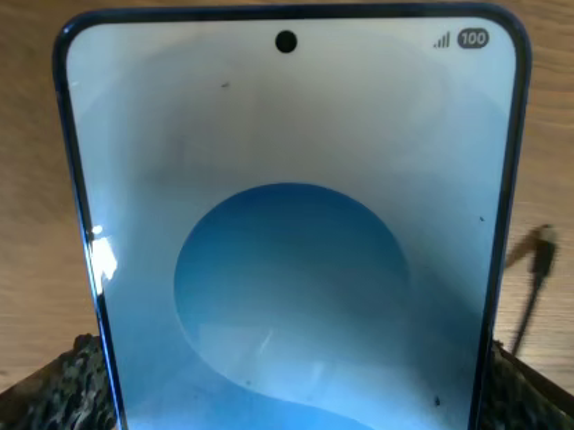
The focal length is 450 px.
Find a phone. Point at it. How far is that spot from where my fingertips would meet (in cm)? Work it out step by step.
Where the fingertips would meet: at (300, 367), depth ~ 9.5 cm
Phone: at (293, 133), depth ~ 7.1 cm
Ahead = object depth - fingertip depth = 7.1 - 9.5 = -2.4 cm
Right of the fingertips ~ -0.1 cm
Down from the fingertips ~ -4.5 cm
Total distance = sqrt(ahead**2 + right**2 + down**2) = sqrt((-2.4)**2 + (-0.1)**2 + (-4.5)**2) = 5.1 cm
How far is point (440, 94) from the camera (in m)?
0.068
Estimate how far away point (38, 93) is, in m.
0.156
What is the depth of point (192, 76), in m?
0.068
